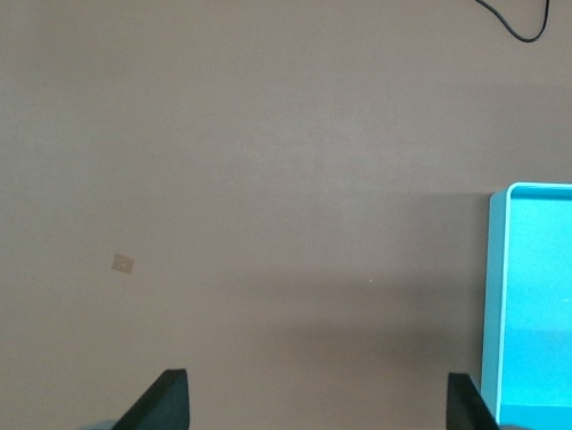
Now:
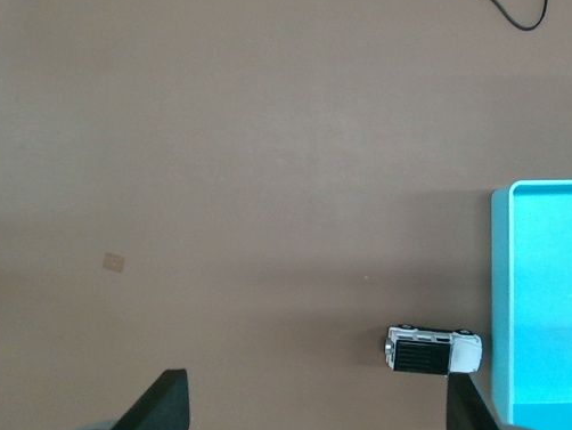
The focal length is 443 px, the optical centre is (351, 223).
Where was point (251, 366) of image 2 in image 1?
[252, 364]
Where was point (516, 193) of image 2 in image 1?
[514, 195]
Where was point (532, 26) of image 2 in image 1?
[533, 38]
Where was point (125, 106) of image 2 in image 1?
[136, 107]
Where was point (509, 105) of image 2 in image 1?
[509, 115]
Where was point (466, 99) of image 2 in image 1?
[467, 108]
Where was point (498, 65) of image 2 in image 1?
[499, 76]
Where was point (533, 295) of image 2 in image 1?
[529, 300]
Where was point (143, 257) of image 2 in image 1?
[149, 254]
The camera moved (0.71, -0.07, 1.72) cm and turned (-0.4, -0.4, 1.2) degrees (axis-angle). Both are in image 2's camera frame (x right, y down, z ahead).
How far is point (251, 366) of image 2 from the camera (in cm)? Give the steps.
Match in image 1: (252, 364)
Lens distortion: small
Without the rotation = (252, 364) rotated by (0.4, 0.4, -1.2) degrees = (258, 362)
Disparity in x = 258 - 251 = 7 px, too small to triangulate
Depth by eye ≈ 61.8 cm
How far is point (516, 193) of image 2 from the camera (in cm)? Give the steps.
Match in image 1: (514, 195)
Lens distortion: small
Without the rotation = (514, 195) rotated by (0.4, 0.4, -1.2) degrees = (517, 188)
Disparity in y = 188 - 193 = -5 px, too small to triangulate
Depth by eye ≈ 59.3 cm
